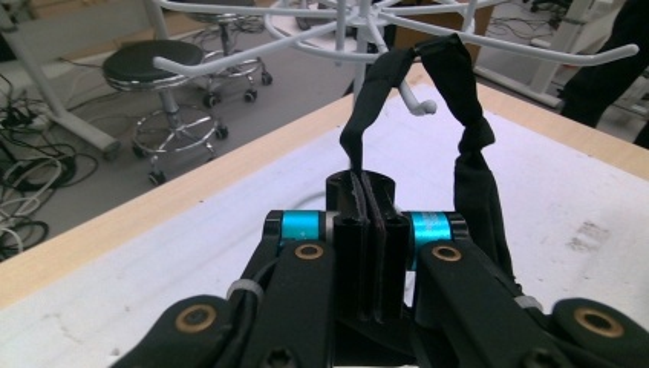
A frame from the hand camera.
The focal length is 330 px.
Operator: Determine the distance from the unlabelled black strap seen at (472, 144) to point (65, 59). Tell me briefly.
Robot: roughly 2.704 metres
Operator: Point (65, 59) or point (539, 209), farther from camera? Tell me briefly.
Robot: Looks like point (65, 59).
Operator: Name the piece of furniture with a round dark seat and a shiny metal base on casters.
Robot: A rolling stool
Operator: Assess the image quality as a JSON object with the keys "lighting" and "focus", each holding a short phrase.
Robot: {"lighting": "evenly lit indoors", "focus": "mostly clear, slightly soft"}
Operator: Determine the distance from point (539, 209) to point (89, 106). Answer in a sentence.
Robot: The distance is about 2.013 metres.
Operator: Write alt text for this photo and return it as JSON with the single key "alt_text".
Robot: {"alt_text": "A black robotic gripper over a white-topped table, with a black fabric strap and a white metal rack with radiating arms in front of it."}
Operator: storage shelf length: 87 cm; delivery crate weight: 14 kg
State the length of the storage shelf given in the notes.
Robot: The storage shelf is 87 cm long.
